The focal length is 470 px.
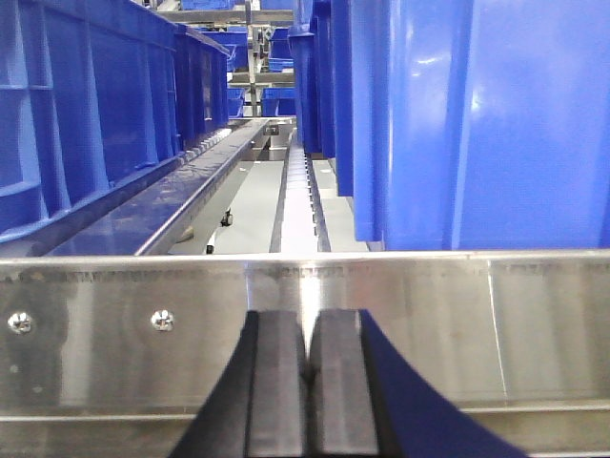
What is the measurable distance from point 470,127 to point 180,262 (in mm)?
128

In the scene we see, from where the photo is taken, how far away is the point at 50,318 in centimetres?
18.7

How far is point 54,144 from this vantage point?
29.6cm

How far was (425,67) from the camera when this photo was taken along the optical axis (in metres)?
0.19

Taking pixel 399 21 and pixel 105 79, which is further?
pixel 105 79

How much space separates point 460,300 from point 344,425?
0.13 meters

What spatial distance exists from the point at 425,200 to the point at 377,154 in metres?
0.03

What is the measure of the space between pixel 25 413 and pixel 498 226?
8.94 inches

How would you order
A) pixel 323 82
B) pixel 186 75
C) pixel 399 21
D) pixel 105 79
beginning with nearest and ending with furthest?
1. pixel 399 21
2. pixel 105 79
3. pixel 323 82
4. pixel 186 75

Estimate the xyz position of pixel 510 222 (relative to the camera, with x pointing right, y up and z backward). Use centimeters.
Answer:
(8.7, -0.4, -20.0)

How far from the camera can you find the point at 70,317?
18.7 cm

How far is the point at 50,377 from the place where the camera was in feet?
0.67

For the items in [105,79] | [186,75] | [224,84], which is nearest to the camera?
[105,79]

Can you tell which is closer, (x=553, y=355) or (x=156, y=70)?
(x=553, y=355)

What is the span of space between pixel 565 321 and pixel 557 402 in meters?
0.04

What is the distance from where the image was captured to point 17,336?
19.0 cm

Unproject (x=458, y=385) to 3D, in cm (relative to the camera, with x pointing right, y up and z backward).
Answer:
(7.1, -7.9, -21.8)

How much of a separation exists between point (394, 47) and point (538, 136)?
0.226 feet

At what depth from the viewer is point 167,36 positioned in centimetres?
54.3

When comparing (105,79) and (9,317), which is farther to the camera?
(105,79)

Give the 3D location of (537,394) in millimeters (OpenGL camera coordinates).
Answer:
(106, -83, -217)

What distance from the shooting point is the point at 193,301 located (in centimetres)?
19.8

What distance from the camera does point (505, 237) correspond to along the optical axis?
0.20 metres
